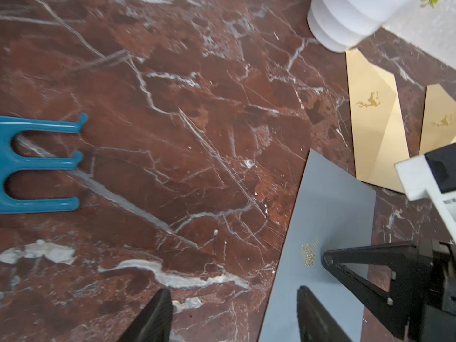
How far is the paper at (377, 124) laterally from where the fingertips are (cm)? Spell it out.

right: twenty-two centimetres

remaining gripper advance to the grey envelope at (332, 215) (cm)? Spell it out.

fifteen centimetres

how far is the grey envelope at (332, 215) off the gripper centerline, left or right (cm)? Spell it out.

right: twelve centimetres

